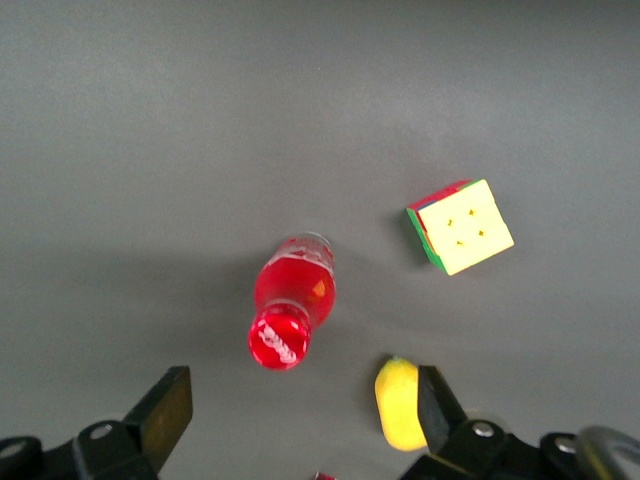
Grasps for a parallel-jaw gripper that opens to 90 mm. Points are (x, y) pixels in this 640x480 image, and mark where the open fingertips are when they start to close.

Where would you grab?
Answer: [[242, 295], [334, 324]]

